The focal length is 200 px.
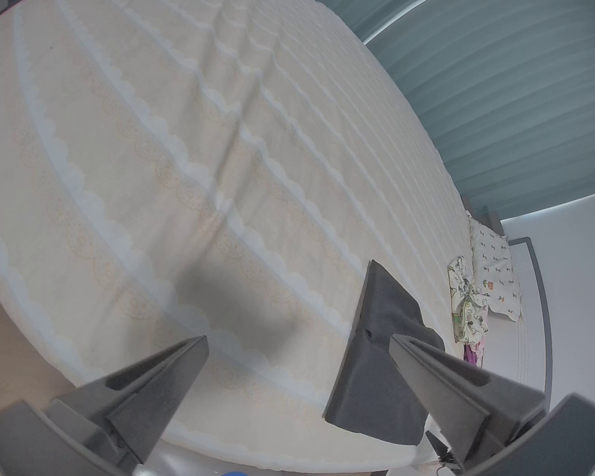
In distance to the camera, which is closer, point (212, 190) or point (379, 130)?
point (212, 190)

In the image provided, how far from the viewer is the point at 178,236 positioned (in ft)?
0.410

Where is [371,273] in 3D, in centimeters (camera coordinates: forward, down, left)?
(24.2, 4.5, -9.5)

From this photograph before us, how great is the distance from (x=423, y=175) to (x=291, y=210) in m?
0.592

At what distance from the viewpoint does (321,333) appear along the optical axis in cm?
18.1

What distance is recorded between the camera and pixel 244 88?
0.192 metres

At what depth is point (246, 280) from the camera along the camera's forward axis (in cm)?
15.0

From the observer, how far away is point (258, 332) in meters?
0.144

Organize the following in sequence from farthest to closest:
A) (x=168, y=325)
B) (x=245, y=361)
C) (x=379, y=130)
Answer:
(x=379, y=130)
(x=245, y=361)
(x=168, y=325)

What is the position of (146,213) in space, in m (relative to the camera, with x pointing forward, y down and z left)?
(0.114, -0.017, 0.103)

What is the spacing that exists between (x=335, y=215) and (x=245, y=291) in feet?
0.462

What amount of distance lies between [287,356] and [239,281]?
3.01 inches

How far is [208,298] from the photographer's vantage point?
0.420 ft

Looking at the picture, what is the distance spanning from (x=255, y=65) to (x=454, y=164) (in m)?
1.693

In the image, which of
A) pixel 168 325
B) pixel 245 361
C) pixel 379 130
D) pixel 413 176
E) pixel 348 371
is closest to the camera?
pixel 168 325

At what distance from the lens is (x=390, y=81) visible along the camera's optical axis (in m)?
0.788

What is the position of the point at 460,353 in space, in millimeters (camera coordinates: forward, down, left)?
(515, 409, -585)

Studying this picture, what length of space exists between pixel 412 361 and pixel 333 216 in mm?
183

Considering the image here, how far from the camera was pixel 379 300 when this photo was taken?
0.228 m

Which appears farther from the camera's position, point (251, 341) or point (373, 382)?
point (373, 382)

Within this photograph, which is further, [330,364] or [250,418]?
[330,364]

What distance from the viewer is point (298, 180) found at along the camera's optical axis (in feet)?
0.692

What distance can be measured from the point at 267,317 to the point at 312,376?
77 millimetres
